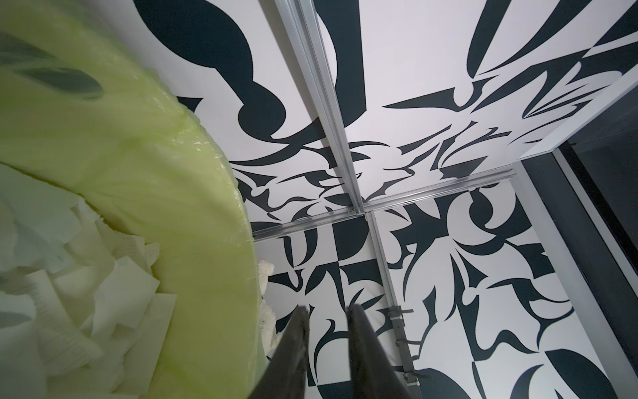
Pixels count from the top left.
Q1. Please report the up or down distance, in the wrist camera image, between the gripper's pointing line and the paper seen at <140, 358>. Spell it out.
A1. down: twelve centimetres

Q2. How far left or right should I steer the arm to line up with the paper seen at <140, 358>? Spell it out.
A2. left: sixteen centimetres

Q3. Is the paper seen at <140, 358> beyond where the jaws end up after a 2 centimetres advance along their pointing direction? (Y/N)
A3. Y

